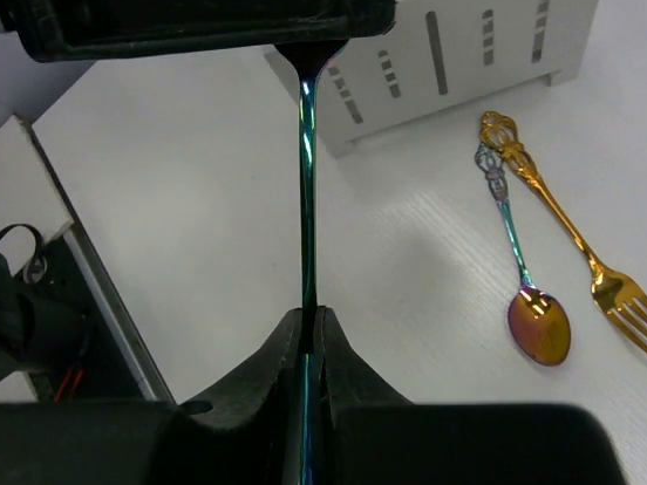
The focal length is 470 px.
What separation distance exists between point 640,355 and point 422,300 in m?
0.134

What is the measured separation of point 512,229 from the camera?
1.027 ft

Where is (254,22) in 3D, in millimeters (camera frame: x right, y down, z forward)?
(-17, -53, 113)

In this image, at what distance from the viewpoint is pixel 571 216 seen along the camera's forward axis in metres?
0.305

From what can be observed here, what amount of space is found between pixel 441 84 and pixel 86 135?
37.4 centimetres

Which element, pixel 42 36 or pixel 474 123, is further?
pixel 474 123

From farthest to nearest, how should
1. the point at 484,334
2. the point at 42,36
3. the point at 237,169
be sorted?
the point at 237,169
the point at 484,334
the point at 42,36

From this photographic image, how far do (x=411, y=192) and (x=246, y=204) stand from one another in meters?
0.140

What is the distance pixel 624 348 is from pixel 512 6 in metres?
0.210

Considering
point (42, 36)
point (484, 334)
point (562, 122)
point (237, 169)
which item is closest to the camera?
point (42, 36)

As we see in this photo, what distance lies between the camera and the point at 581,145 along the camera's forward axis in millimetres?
315

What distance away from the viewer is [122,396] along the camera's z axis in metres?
0.376

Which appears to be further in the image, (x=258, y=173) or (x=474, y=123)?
(x=258, y=173)

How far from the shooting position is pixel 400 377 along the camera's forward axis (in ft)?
1.026

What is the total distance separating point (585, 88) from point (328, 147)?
0.188 m

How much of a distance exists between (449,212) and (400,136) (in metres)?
0.075

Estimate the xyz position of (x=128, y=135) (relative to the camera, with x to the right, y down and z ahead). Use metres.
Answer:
(-0.196, -0.108, 0.469)

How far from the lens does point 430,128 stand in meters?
0.357

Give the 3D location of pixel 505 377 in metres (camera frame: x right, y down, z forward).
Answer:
(0.116, 0.086, 0.290)

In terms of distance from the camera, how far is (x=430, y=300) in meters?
0.320

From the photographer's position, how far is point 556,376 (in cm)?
28.1

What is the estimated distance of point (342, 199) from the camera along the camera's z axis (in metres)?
0.366

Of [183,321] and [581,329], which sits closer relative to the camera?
[581,329]
